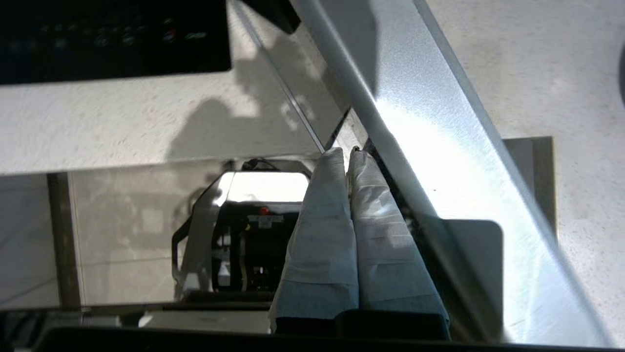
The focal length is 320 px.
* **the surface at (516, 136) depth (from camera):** 38 cm
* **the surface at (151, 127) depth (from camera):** 38 cm
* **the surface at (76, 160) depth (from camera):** 38 cm
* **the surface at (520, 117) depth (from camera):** 38 cm
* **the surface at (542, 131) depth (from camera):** 38 cm
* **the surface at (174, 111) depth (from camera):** 38 cm
